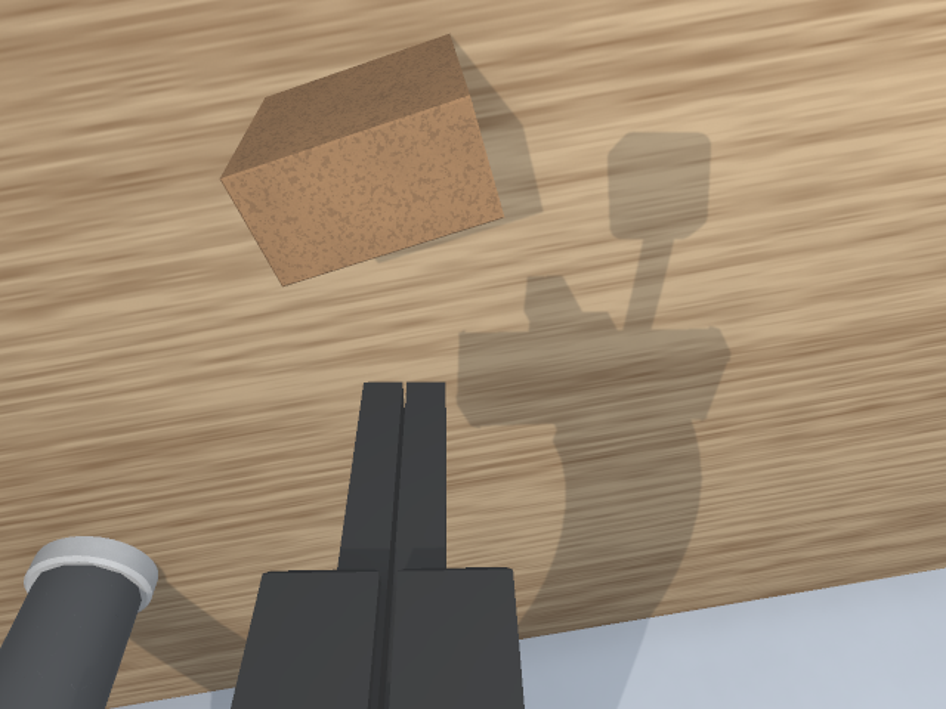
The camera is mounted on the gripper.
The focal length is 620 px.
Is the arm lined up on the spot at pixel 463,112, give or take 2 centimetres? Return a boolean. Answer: false
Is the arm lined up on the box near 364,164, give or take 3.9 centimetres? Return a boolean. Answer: true
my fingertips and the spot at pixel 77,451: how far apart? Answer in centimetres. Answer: approximately 37.3 centimetres
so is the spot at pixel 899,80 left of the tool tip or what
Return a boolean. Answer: false
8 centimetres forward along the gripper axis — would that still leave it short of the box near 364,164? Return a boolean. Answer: true
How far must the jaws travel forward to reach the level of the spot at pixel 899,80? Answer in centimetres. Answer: approximately 22.4 centimetres
